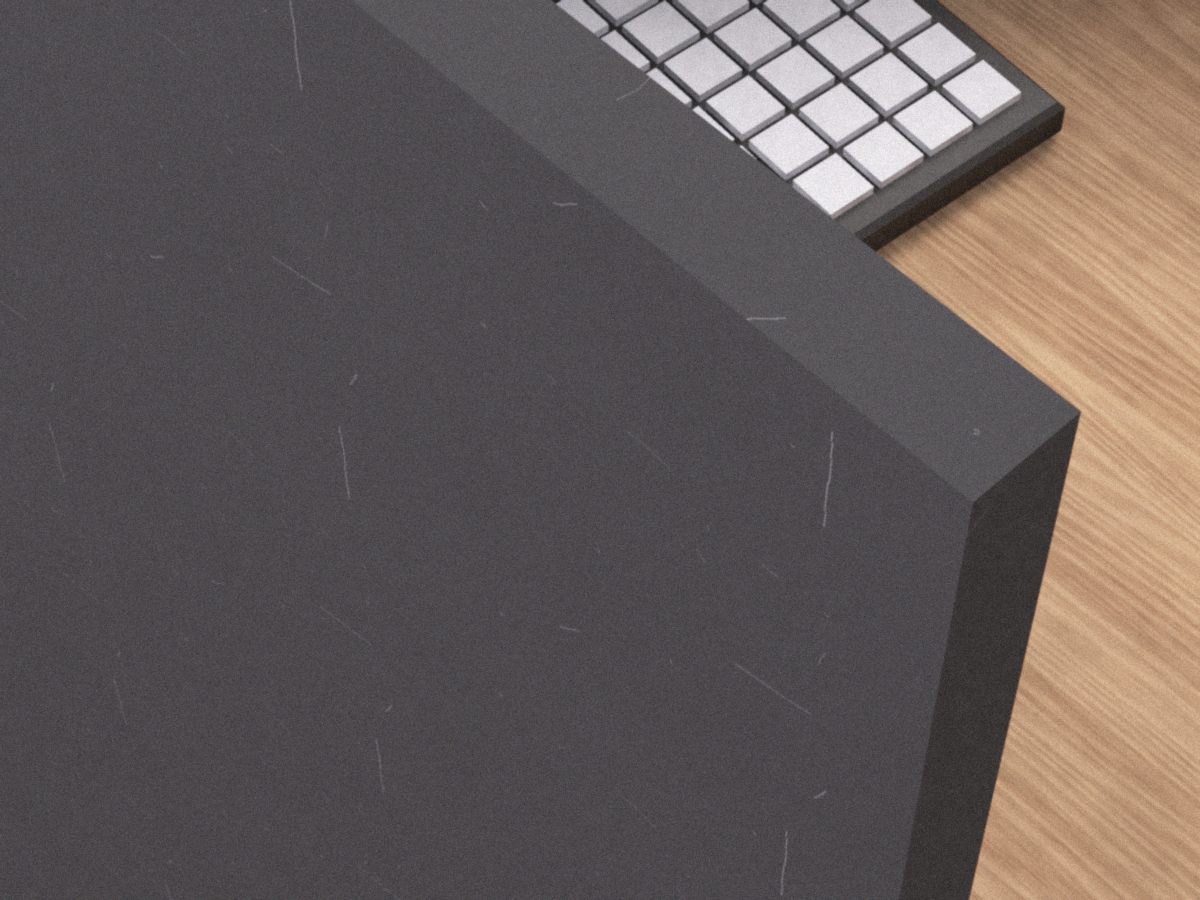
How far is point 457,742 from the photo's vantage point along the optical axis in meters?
0.563

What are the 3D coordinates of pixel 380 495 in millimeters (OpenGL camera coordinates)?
(-38, -8, -516)

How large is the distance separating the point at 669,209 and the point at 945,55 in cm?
49.0

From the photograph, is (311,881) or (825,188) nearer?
(311,881)

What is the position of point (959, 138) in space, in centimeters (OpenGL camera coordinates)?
(10.3, 8.9, -84.9)

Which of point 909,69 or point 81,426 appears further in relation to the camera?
point 909,69

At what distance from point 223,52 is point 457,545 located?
0.316ft

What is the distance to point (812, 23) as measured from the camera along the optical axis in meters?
0.871

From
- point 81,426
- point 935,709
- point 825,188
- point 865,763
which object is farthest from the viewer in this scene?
point 825,188

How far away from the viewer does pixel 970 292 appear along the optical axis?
0.835 m

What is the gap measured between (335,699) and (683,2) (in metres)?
0.336

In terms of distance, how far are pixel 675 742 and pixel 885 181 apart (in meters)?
0.384

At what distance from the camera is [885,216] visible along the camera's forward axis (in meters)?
0.833

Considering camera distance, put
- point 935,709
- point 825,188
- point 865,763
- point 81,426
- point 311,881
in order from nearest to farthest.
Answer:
1. point 935,709
2. point 865,763
3. point 81,426
4. point 311,881
5. point 825,188

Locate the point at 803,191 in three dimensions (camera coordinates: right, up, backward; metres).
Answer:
(0.057, 0.073, -0.835)

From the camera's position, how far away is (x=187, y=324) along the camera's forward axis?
540 millimetres

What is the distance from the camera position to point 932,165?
0.844 m

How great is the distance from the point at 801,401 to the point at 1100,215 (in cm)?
48.9

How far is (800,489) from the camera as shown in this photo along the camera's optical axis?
395 mm

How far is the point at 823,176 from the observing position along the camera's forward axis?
0.837 m

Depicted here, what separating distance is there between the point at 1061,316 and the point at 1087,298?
10 millimetres

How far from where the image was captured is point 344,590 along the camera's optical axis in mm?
560
